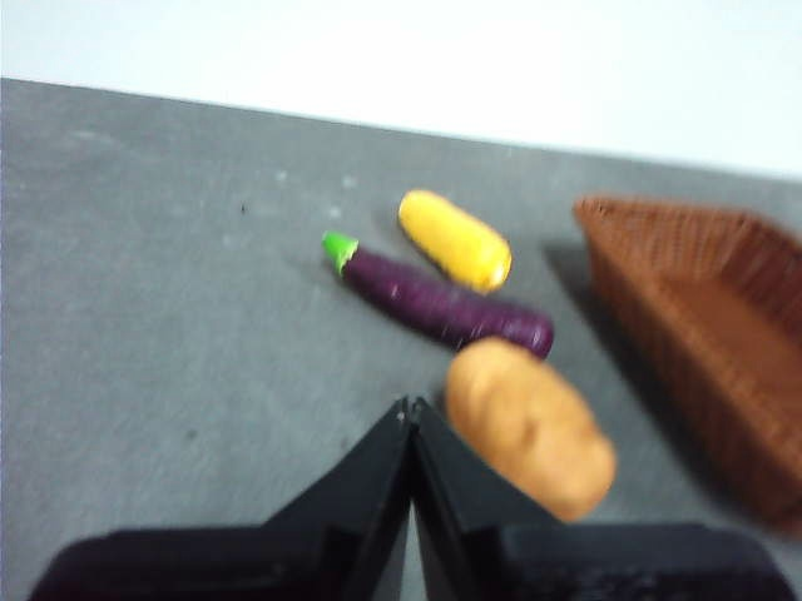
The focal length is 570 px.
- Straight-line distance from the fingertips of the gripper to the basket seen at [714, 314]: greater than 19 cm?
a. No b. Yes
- b. Yes
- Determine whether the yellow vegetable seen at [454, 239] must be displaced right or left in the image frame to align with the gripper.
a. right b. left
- b. left
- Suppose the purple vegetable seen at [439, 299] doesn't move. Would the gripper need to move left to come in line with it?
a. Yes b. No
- b. No
